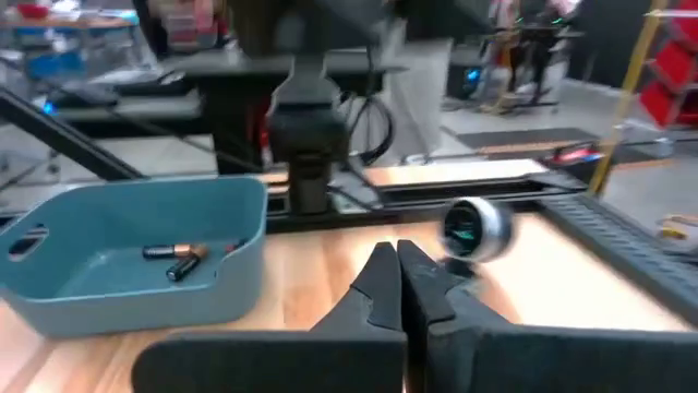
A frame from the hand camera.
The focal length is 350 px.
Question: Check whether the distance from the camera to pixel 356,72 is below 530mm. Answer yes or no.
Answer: no

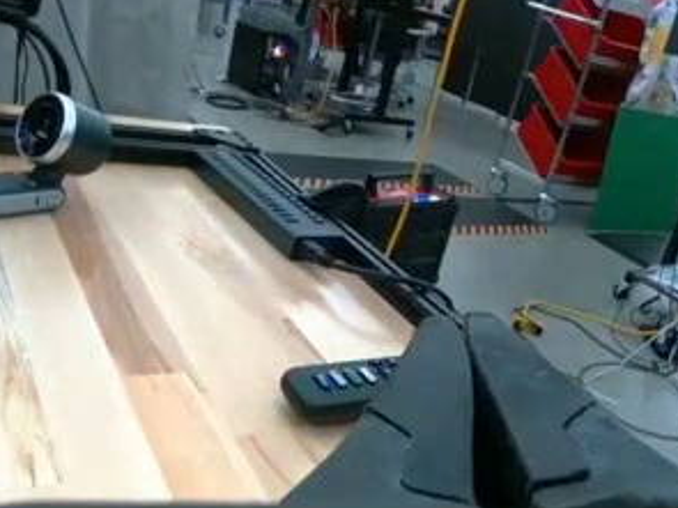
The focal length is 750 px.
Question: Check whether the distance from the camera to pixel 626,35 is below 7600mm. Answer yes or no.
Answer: yes

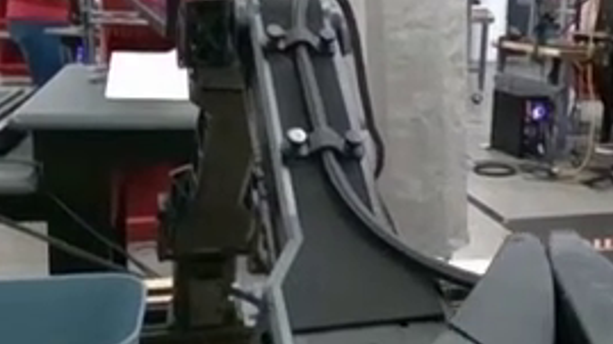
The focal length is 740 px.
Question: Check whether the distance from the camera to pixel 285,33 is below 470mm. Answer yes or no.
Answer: yes

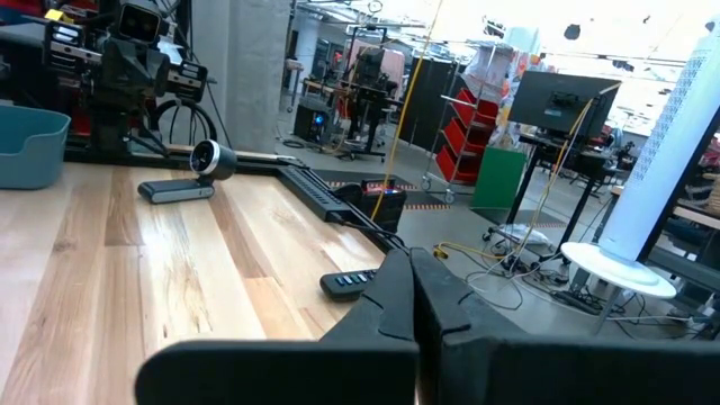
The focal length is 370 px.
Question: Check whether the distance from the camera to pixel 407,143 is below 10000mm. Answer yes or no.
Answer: yes

